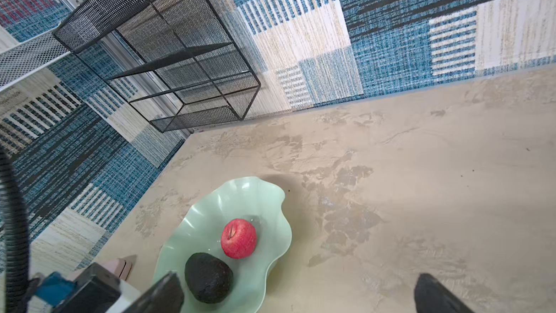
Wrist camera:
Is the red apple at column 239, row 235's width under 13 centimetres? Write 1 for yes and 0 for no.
1
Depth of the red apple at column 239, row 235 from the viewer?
35.4 centimetres
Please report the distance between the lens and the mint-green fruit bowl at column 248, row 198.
41.7 centimetres
